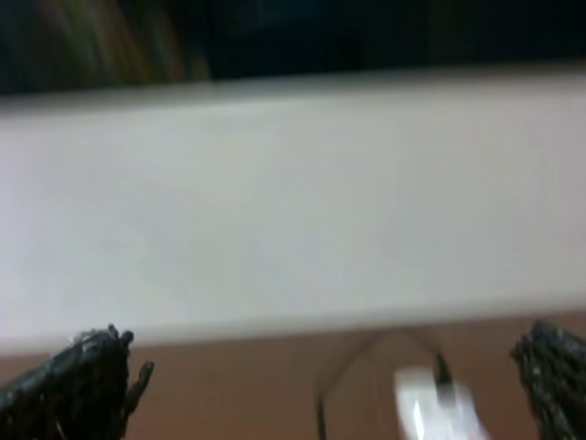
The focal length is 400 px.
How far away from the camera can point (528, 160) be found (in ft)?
1.989

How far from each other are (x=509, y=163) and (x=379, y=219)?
0.226 meters

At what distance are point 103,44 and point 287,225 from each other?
392 millimetres

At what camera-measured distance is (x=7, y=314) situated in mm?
650

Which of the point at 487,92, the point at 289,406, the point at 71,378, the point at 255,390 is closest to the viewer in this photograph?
the point at 71,378

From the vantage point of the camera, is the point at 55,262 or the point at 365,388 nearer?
the point at 365,388

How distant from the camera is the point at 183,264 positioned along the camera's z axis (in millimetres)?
636

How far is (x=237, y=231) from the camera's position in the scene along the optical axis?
62.7 cm

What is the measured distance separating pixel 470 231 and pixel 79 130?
0.621 metres

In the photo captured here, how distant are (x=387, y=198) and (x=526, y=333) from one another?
0.285 meters

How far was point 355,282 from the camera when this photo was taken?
25.31 inches

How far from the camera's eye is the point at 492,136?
0.600 metres

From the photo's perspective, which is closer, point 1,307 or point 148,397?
point 148,397

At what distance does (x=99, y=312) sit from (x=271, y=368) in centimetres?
30.0

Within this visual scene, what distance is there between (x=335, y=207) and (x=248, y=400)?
299 millimetres

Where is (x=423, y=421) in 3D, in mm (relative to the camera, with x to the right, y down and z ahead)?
(122, 188, 364)

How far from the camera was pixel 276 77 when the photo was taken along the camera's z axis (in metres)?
0.639

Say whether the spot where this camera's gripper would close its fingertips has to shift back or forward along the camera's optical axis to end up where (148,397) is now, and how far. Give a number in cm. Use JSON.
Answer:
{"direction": "forward", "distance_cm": 43.4}

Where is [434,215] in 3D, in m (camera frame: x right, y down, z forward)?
(0.226, -0.007, 0.623)

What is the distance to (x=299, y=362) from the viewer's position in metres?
0.568

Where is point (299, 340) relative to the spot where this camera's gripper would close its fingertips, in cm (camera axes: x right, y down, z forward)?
(0.6, 15.6, 53.4)

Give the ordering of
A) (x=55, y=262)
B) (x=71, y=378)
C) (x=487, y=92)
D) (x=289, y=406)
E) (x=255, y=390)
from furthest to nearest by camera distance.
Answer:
1. (x=55, y=262)
2. (x=487, y=92)
3. (x=255, y=390)
4. (x=289, y=406)
5. (x=71, y=378)

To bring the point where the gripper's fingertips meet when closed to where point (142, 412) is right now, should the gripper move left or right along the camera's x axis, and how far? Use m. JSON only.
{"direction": "left", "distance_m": 0.191}

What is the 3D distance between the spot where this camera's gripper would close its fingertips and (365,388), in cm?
43.8

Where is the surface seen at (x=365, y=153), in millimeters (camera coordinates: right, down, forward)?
(113, -102, 605)

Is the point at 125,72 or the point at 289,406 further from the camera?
the point at 125,72

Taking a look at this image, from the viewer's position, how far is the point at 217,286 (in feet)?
2.111
